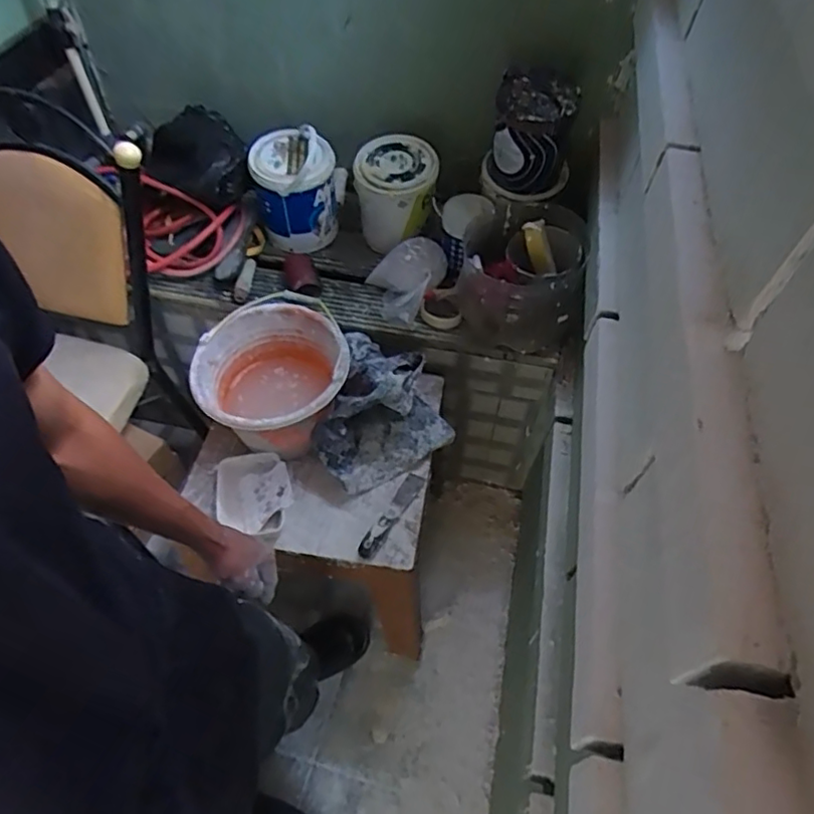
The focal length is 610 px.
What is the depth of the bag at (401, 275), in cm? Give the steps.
Edges: (436, 242), (383, 317)
True size ≈ 19.2 cm
Size in pixels = sqrt((436 - 383)^2 + (317 - 242)^2) = 92 px
Distance = focal length * true size / size in pixels = 610 * 19.2 / 92 = 127.3 cm
